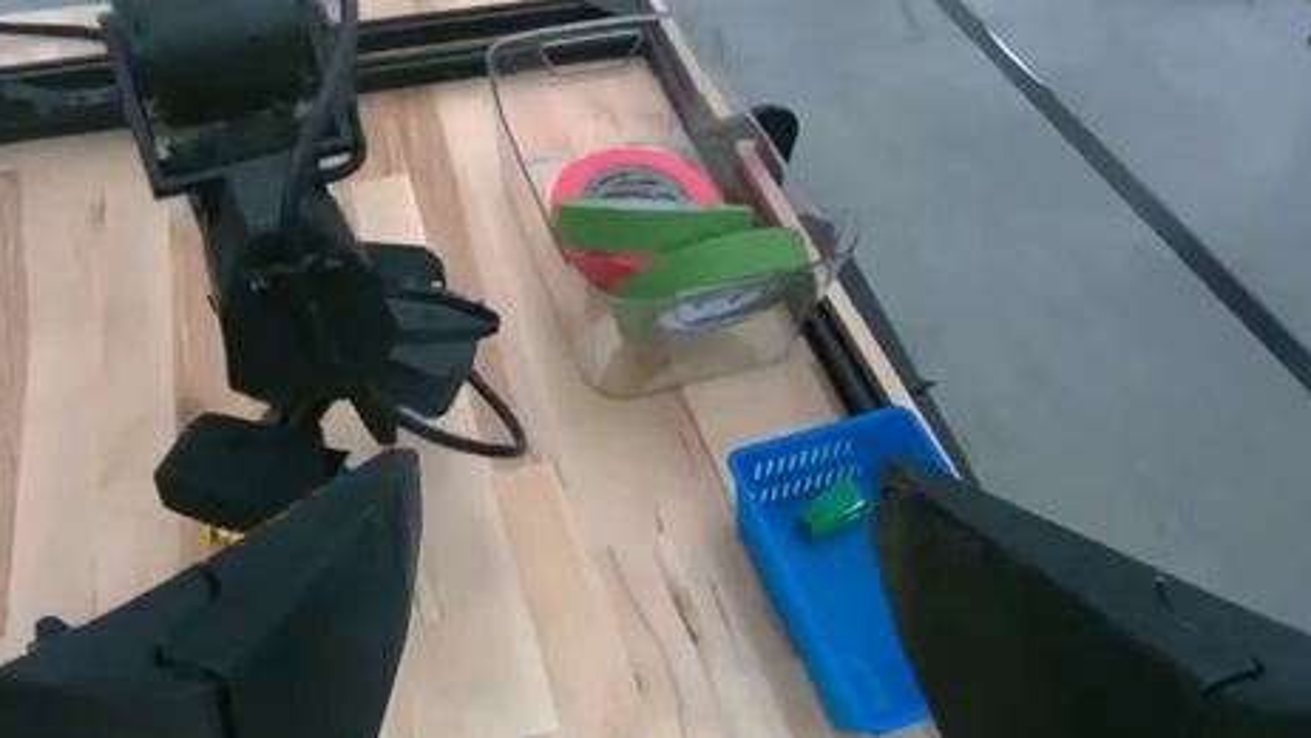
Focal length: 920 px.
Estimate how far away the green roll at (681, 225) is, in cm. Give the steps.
Real size ≈ 11.4 cm
Edges: (554, 225), (750, 225)
Size in pixels = 750 − 554 = 196 px
Depth = focal length × real size ÷ size in pixels = 920 × 11.4 ÷ 196 = 53.5 cm
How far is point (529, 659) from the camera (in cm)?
47.4
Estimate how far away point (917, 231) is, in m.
1.91
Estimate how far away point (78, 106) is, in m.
0.70
